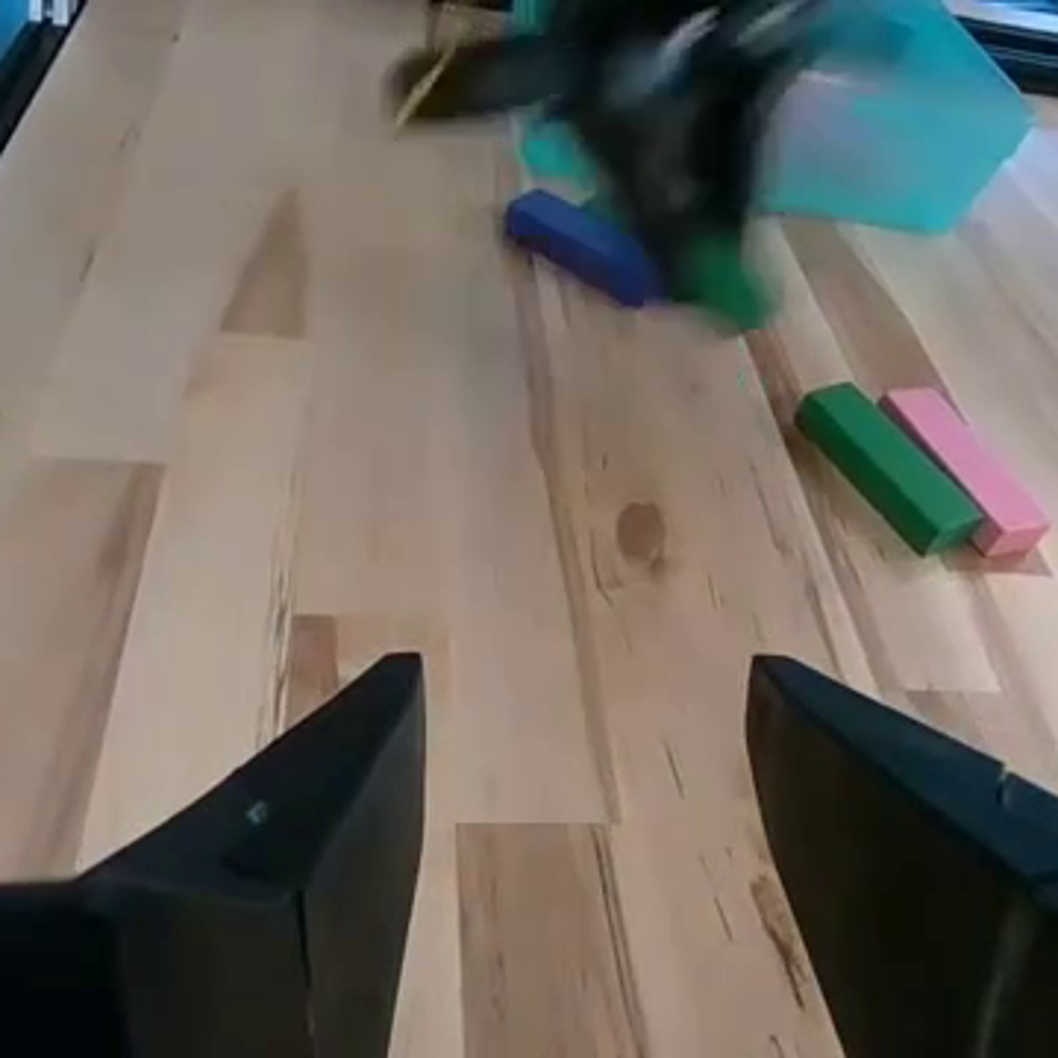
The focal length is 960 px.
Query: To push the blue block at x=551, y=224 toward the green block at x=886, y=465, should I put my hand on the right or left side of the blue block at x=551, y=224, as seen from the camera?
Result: Left
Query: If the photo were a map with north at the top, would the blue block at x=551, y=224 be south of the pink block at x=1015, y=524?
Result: No
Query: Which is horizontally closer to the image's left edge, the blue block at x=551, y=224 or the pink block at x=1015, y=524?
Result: The blue block
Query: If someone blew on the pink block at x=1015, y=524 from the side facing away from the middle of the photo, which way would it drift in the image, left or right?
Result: Left
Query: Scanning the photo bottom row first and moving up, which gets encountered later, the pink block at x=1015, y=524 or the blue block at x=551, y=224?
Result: The blue block
